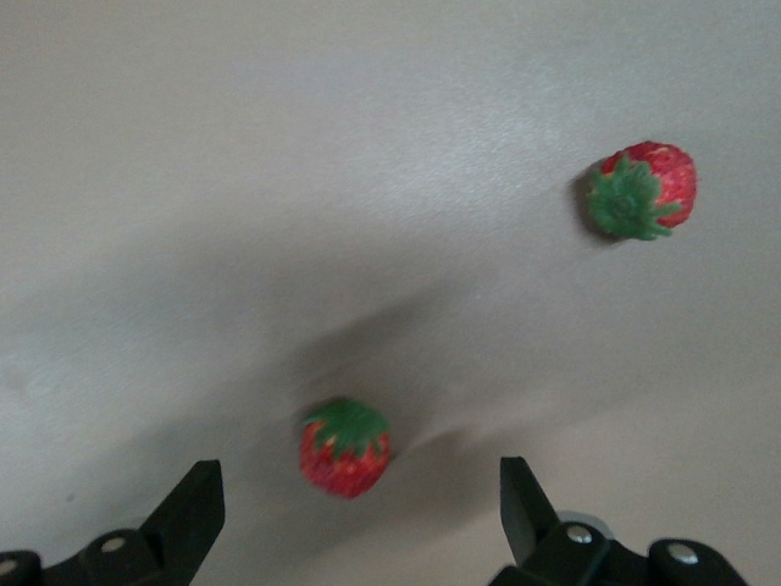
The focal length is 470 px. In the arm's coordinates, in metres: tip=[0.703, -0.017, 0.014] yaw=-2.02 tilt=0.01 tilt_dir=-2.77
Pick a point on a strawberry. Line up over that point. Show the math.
Strawberry: at (643, 188)
Going straight down, the gripper lands at: (362, 466)
Offset right in the image ≈ 0.088 m
Offset up in the image ≈ 0.094 m
Image right, in the arm's axes = (cos(yaw), sin(yaw)) = (cos(-2.02), sin(-2.02)) = (-0.434, -0.901)
Image up, in the arm's axes = (-sin(yaw), cos(yaw)) = (0.901, -0.434)
Move = offset right · image right + offset up · image up = 0.088 · (-0.434, -0.901) + 0.094 · (0.901, -0.434) = (0.047, -0.120) m
Target = tip + move = (0.703, -0.017) + (0.047, -0.120) = (0.750, -0.137) m
Distance to move = √(0.047² + (-0.120)²) = 0.129 m
Lined up already (within 0.02 m)? 0.129 ≥ 0.02, so no
